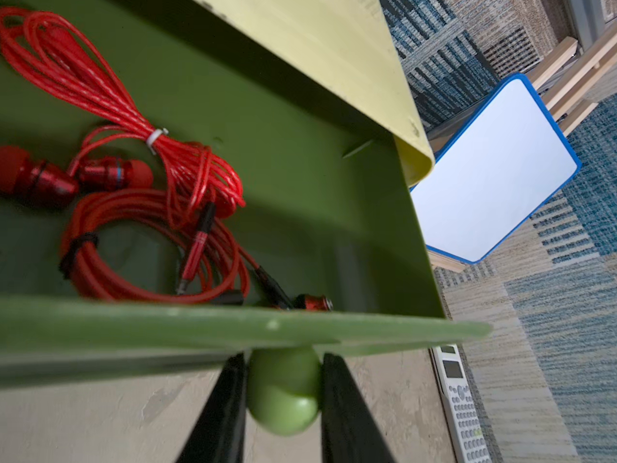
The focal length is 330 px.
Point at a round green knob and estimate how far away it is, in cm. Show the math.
Position in the image: (284, 376)
Opposite edges: (247, 389), (319, 392)
Span in pixels = √((319 - 247)² + (392 - 389)²) = 72 px
Actual span ≈ 1.8 cm
Depth = focal length · actual span / span in pixels = 330 · 1.8 / 72 = 8.2 cm
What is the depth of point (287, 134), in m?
0.171
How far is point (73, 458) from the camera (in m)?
0.193
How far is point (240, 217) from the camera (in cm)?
14.1
